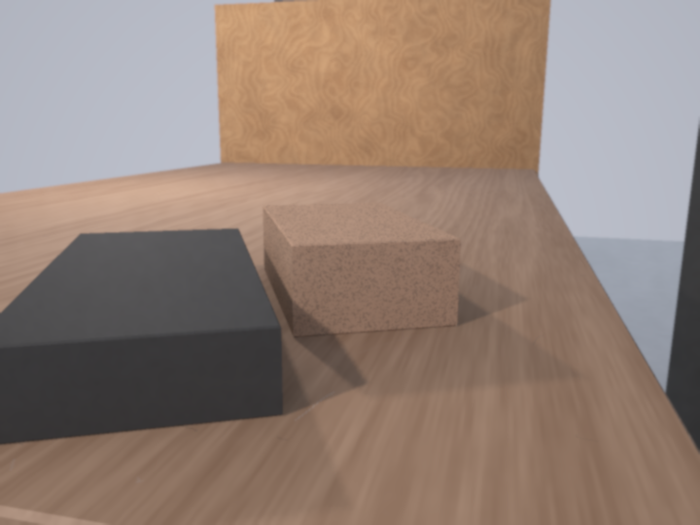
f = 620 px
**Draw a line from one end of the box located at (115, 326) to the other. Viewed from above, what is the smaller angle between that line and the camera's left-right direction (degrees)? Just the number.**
76

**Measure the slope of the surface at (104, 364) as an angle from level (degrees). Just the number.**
90

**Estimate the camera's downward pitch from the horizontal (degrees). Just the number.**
13

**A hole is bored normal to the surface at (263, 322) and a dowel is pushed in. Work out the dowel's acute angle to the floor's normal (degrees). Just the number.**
1

